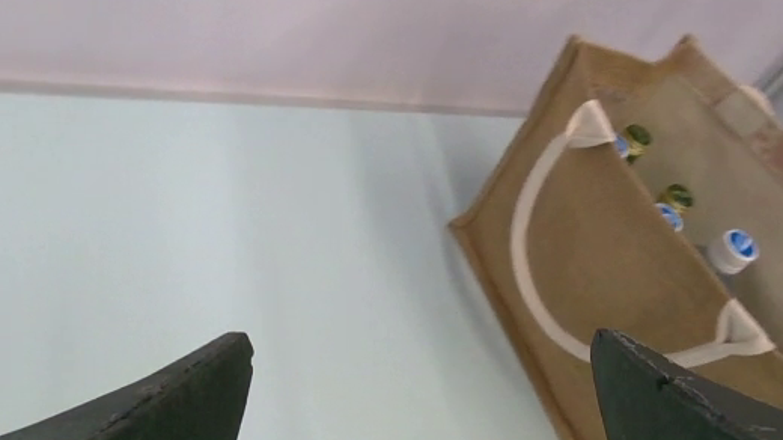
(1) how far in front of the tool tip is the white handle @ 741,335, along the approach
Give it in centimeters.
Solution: 11.3 centimeters
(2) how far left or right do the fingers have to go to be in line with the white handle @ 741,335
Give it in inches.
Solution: right by 7.6 inches
